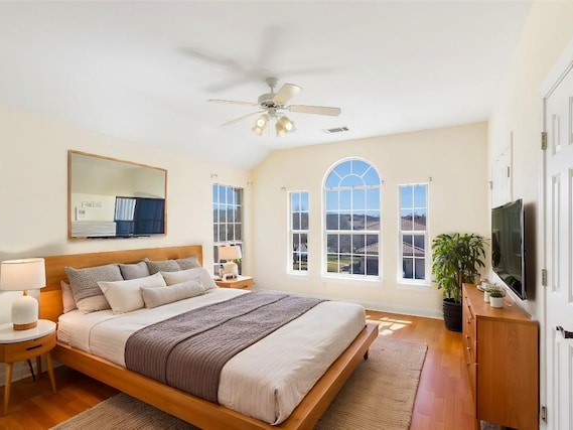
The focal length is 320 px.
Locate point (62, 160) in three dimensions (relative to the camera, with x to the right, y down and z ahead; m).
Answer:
(-2.43, -0.59, 3.33)

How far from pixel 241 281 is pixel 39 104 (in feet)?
11.0

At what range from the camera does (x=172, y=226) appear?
15.3 feet

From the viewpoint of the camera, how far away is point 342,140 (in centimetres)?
552

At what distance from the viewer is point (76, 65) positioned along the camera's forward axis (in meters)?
2.78

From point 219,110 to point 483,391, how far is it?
12.5 ft

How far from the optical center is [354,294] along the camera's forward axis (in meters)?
5.46

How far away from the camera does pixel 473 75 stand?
3158 millimetres

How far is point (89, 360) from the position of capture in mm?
2634

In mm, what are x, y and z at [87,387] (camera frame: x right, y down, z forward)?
(-1831, 1579, 2822)

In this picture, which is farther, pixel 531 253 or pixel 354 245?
pixel 354 245

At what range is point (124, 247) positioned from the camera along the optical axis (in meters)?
3.96

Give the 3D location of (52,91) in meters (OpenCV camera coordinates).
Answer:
(-2.27, -1.20, 2.98)

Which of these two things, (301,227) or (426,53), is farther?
(301,227)

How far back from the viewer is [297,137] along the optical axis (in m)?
5.33

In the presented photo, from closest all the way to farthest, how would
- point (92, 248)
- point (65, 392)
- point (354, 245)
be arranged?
point (65, 392), point (92, 248), point (354, 245)

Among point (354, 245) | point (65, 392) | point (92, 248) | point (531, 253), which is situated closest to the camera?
point (531, 253)

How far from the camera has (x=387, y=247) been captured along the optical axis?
17.2ft

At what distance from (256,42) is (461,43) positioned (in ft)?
5.41

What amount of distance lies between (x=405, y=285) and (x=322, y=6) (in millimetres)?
4206

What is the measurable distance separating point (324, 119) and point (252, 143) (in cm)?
166

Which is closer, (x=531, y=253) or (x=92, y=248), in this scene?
(x=531, y=253)

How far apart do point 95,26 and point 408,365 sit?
13.4 feet
